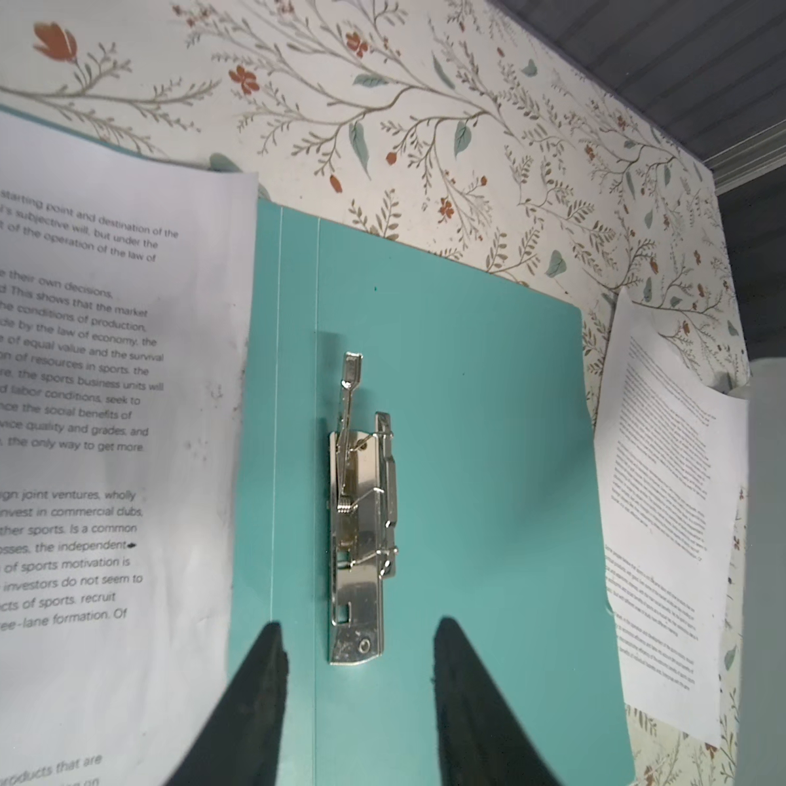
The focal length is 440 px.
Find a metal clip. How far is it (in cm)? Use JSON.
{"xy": [364, 470], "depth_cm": 21.4}
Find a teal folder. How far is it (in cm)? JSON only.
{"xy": [473, 369], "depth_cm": 27.5}
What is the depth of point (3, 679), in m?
0.139
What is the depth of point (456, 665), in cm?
7.9
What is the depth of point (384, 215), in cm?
26.1
